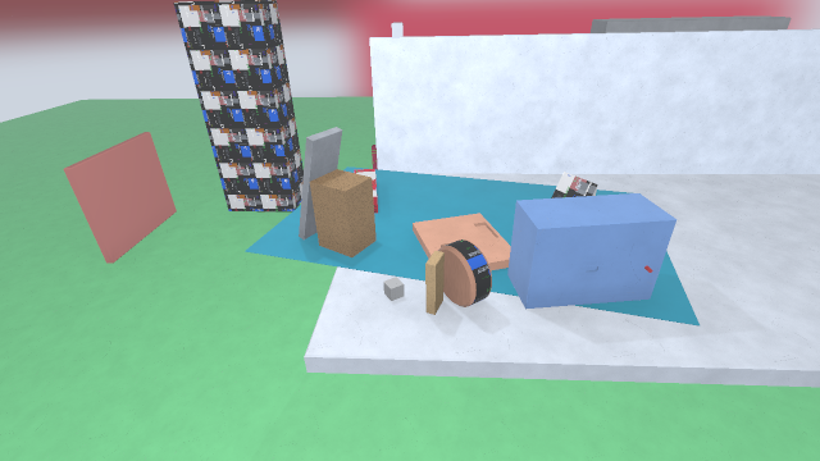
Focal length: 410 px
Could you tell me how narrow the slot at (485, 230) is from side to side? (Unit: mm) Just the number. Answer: 22
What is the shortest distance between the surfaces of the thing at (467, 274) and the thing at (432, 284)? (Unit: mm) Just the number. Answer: 5
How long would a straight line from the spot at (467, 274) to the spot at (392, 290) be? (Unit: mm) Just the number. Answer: 110
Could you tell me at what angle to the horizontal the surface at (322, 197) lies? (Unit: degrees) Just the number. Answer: 90
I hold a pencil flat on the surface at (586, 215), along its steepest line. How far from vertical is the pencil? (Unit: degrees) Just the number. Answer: 90
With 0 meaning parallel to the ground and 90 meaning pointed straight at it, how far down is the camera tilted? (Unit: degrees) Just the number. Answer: 29
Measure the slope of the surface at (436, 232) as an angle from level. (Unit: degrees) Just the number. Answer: 0
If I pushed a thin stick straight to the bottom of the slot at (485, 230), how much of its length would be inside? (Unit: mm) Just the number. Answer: 6
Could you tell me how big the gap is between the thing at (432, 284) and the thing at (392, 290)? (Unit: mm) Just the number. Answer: 41
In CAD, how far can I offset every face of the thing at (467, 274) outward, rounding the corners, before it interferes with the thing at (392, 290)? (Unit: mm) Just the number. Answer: 47
